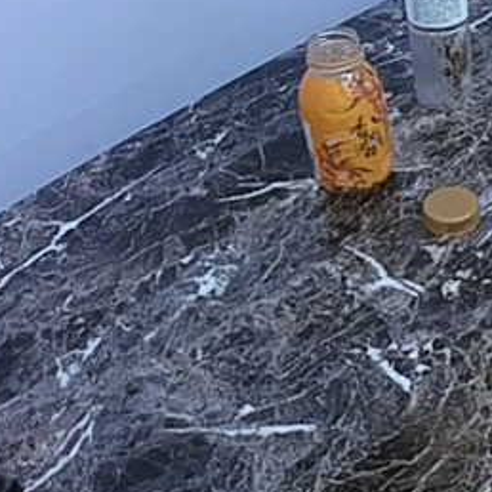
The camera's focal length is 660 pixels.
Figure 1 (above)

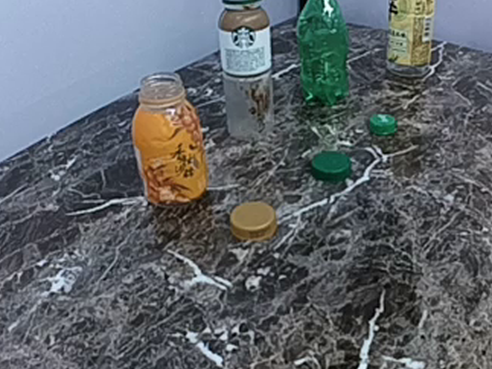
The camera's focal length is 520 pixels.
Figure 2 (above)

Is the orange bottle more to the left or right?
left

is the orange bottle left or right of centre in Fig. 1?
right

